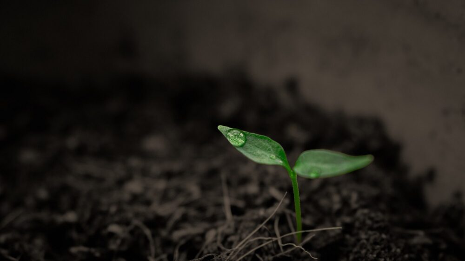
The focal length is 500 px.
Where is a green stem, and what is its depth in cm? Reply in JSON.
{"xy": [296, 202], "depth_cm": 13.4}
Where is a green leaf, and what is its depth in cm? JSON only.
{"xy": [328, 163], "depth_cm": 12.6}
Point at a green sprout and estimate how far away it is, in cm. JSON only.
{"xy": [302, 165], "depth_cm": 12.7}
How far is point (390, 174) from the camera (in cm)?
17.3
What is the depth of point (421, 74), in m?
0.154
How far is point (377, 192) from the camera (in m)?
0.162
